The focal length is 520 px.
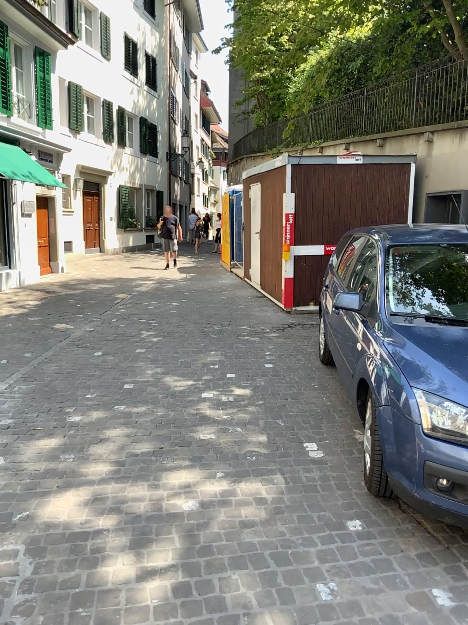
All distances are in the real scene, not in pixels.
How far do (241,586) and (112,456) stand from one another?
1466mm

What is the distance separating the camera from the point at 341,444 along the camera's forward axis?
140 inches

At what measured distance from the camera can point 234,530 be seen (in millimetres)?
2580

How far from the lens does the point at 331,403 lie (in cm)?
436

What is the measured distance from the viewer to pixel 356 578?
2.25m

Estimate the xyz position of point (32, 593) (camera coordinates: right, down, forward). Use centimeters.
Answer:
(-85, 118, 216)

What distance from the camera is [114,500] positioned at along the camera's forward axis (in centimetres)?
285

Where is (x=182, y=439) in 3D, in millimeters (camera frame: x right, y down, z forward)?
(-368, 906, 3658)

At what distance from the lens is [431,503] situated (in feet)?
7.71

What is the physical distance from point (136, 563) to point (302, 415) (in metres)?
2.03

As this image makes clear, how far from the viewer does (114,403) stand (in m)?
4.41

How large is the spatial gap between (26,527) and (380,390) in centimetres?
190

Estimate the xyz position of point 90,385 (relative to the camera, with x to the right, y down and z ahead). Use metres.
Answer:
(-1.36, 0.70, 4.86)

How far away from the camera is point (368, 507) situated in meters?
2.77

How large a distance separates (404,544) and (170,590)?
1118mm

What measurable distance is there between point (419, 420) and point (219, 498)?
3.89ft

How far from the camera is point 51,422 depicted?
3.99 metres
